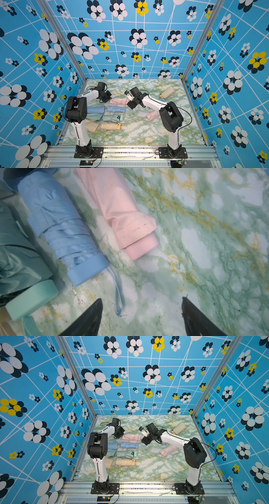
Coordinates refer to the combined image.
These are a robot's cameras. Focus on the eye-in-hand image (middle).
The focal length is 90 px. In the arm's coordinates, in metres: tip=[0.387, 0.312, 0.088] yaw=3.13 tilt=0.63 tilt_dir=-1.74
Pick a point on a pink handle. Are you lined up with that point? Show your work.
Pink handle: pixel (142, 248)
Going straight down, the gripper lands at: (135, 287)
Offset right in the picture ~ 0.008 m
Offset up in the picture ~ 0.061 m
Picture right, in the arm's axes = (cos(yaw), sin(yaw)) = (cos(3.13), sin(3.13)) = (-1.000, 0.012)
Picture up, in the arm's axes = (-sin(yaw), cos(yaw)) = (-0.012, -1.000)
Move = offset right * picture right + offset up * picture up = 0.008 * (-1.000, 0.012) + 0.061 * (-0.012, -1.000) = (-0.009, -0.061) m
New position = tip + move = (0.387, 0.312) + (-0.009, -0.061) = (0.378, 0.251) m
Length of the move = sqrt((-0.009)**2 + (-0.061)**2) = 0.062 m
Lined up (within 0.02 m)? 0.062 >= 0.02, so no
